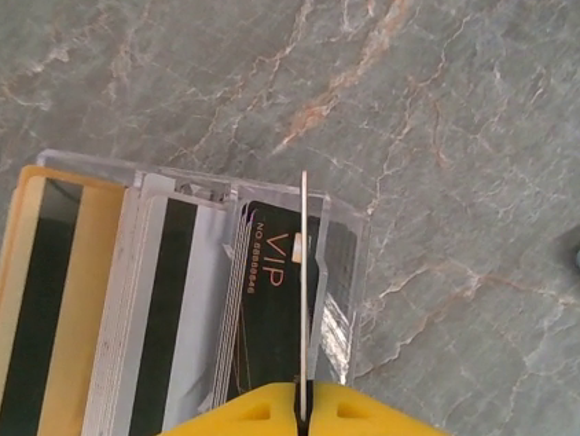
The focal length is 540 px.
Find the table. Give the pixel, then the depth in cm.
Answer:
(481, 46), 24.1 cm

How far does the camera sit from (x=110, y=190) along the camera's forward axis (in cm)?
19.1

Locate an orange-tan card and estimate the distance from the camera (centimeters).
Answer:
(35, 307), 17.7 centimeters

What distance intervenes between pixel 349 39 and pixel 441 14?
0.143ft

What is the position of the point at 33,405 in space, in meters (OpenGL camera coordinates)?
(-0.083, -0.061, -0.176)

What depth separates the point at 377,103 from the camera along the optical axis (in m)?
0.242

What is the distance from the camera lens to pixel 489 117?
23.6 cm

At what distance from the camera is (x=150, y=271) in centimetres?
17.9

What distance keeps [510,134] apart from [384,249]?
75mm

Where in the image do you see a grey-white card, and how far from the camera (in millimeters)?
(158,307), 181 millimeters

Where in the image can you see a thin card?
(305, 279)

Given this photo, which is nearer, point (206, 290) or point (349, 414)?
point (349, 414)

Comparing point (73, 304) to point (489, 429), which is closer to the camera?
point (73, 304)

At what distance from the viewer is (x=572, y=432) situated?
8.52 inches

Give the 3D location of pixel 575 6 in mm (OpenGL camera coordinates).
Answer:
(129, 96, -240)

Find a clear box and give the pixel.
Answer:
(337, 245)

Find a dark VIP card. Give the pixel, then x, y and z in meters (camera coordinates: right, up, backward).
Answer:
[264, 307], at (-0.009, -0.031, -0.190)

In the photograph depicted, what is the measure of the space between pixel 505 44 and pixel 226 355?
0.593ft

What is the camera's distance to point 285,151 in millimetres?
242

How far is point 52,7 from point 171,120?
3.35 inches

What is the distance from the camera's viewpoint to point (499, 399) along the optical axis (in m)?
0.220

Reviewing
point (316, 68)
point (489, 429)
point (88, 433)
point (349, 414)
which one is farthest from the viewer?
point (316, 68)

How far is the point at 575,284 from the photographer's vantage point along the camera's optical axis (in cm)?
22.4
